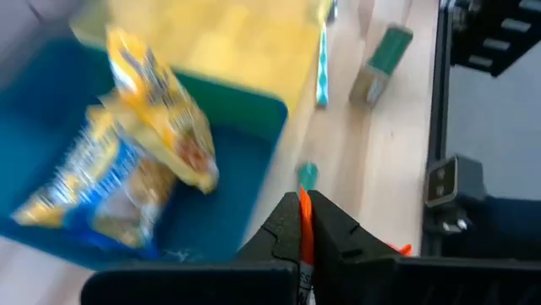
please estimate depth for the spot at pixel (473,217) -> 10.0 in
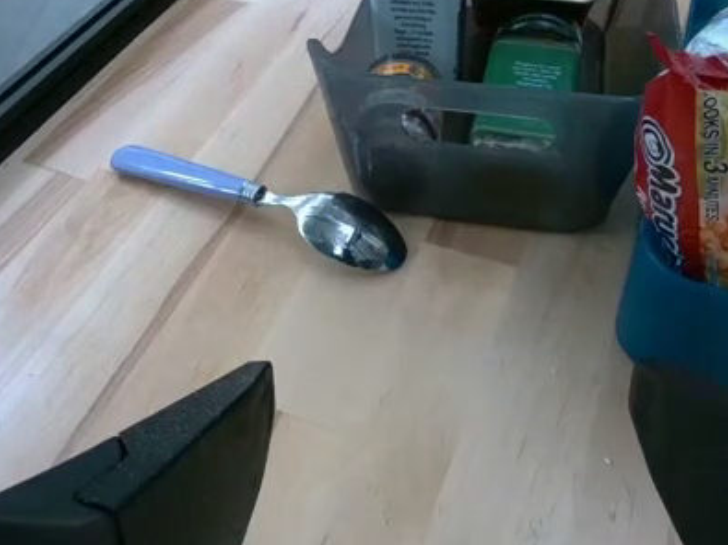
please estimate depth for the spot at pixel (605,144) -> 8.5 in
